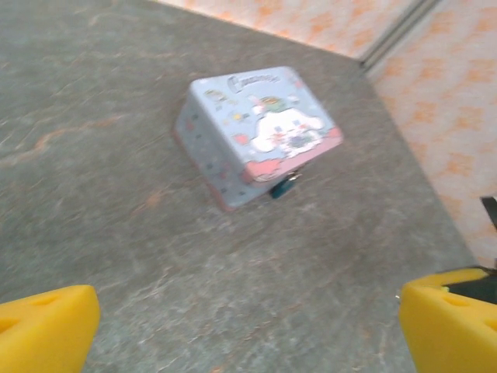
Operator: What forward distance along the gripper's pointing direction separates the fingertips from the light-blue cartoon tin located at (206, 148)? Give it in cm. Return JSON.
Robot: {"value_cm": 23.8}
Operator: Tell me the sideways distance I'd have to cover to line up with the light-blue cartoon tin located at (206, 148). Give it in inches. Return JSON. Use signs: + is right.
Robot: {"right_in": -1.8}
